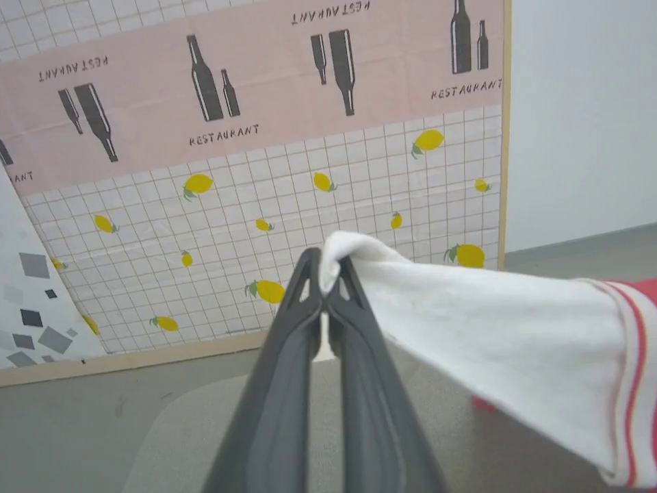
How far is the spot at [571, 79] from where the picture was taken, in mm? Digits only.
904
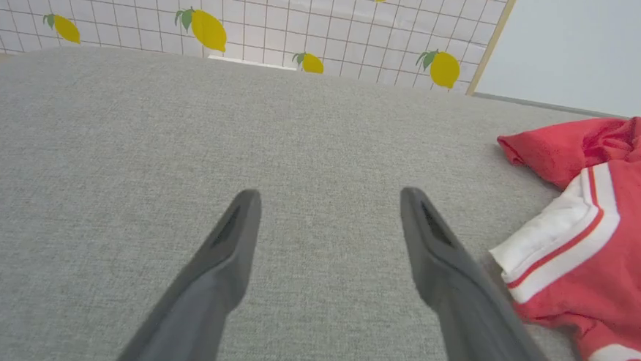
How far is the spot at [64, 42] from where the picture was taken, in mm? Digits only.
787
